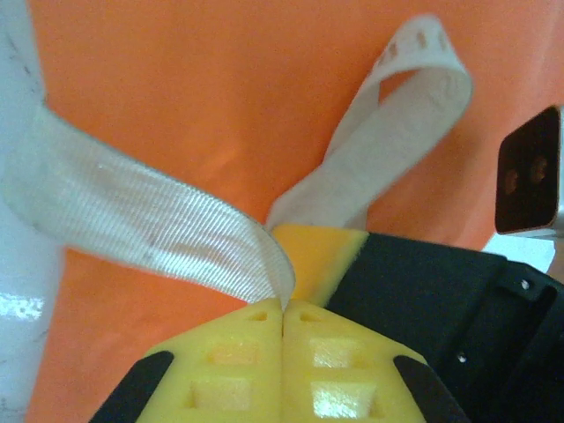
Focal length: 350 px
The camera depth at pixel (420, 74) is 14 cm.
The distance from the camera to the paper seen at (220, 88) is 11 cm.
The distance of pixel (393, 337) from the paper seen at (220, 88) is about 9 cm.
The camera sees the ribbon seen at (150, 220) at a depth of 11 cm.
From the look of it, pixel (551, 182) is 11 cm from the camera.
The estimated depth of pixel (181, 122) from the camera is 11 cm.
Pixel (393, 337) has a depth from the camera of 9 cm.
